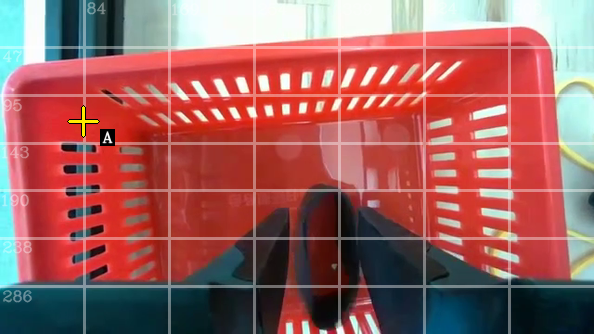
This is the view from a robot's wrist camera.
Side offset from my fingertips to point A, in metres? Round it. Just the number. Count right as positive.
-0.08
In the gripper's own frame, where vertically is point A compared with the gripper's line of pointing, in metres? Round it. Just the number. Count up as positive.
0.04
